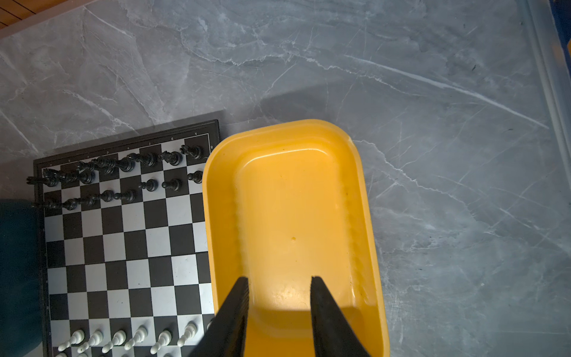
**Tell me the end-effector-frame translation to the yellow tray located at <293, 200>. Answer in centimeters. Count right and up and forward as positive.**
+2, -6, +15

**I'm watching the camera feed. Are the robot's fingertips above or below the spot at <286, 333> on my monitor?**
above

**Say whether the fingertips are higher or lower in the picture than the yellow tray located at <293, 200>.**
lower

